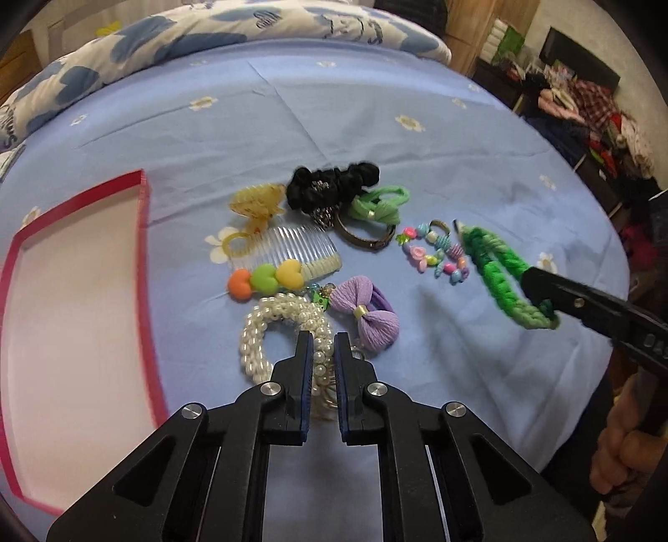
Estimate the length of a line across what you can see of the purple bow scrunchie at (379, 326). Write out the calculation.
True span ≈ 5.1 cm
Edges: (342, 283), (393, 342)
Apparent span = √((393 - 342)² + (342 - 283)²) = 78 px
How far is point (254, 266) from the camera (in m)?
0.184
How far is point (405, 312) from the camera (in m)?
0.178
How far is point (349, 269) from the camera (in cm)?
19.5
